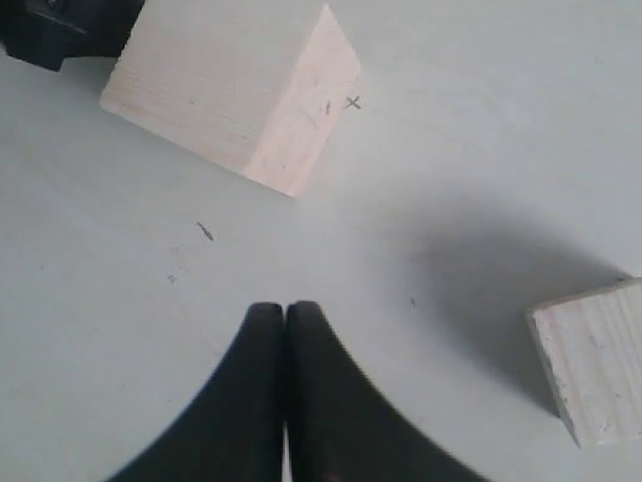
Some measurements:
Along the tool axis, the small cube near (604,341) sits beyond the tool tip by 9 centimeters.
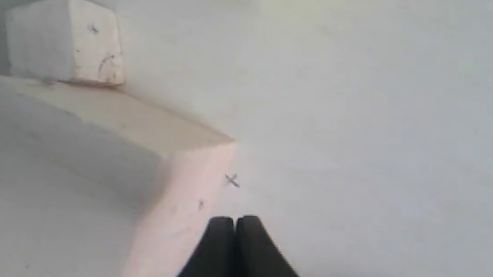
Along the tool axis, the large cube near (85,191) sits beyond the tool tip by 3 centimeters.
